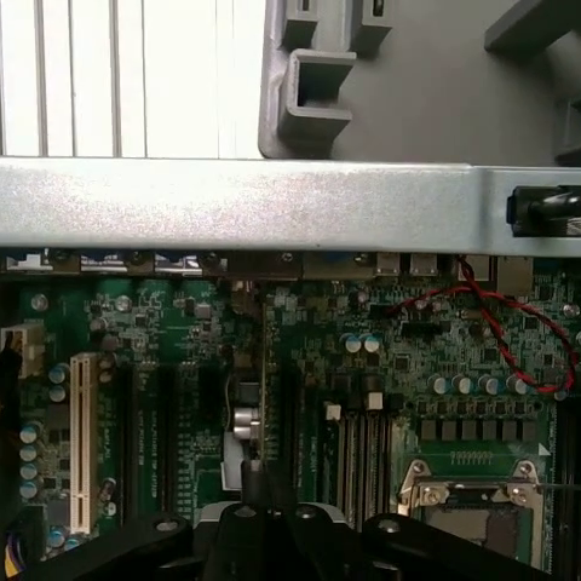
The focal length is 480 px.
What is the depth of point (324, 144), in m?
0.25
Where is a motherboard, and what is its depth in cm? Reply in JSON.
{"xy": [159, 381], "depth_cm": 24.0}
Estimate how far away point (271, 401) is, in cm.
24.0
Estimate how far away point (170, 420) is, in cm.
24.0
